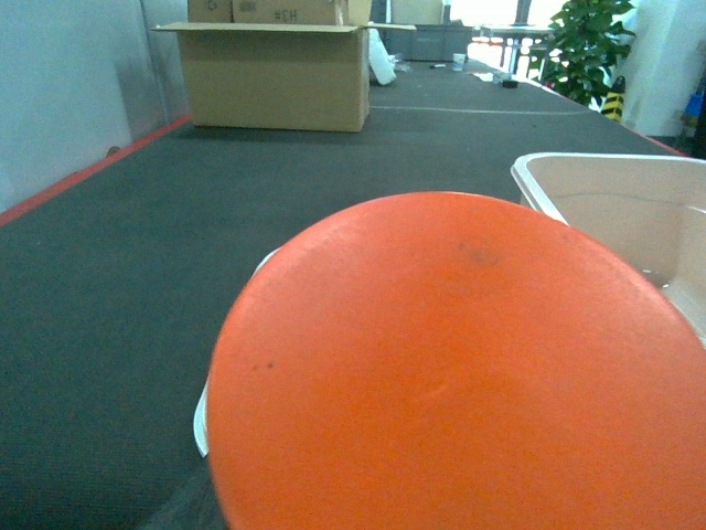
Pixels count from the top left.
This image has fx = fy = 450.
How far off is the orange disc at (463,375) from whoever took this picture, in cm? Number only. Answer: 6.6
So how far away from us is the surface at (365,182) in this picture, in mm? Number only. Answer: 849
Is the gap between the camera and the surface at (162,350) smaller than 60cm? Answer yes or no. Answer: Yes.
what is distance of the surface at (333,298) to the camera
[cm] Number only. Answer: 7.6
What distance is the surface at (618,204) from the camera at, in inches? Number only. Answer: 19.4
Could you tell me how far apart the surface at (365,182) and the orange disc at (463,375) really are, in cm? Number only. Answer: 80.5
